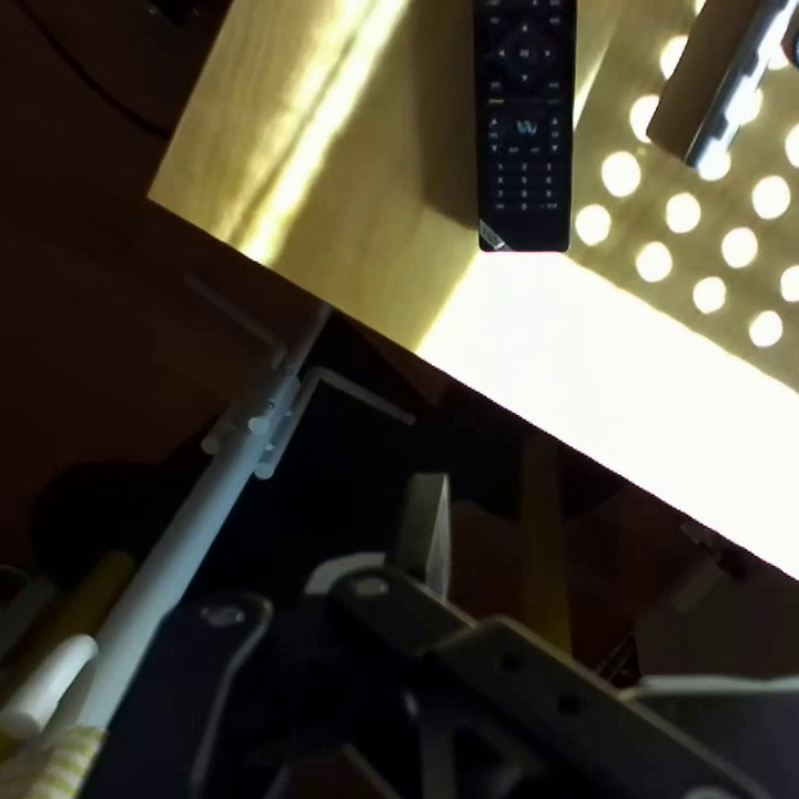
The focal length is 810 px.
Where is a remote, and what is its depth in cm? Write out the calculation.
Pixel: (524, 121)
Opposite edges: (475, 126), (573, 126)
Apparent span = 573 − 475 = 98 px
True span ≈ 5.5 cm
Distance = focal length × true span ÷ apparent span = 810 × 5.5 ÷ 98 = 45.5 cm
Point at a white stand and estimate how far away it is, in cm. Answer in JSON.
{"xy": [218, 487], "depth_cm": 75.3}
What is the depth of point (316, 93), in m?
0.476
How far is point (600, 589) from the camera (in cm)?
152.7
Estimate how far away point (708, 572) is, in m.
1.436
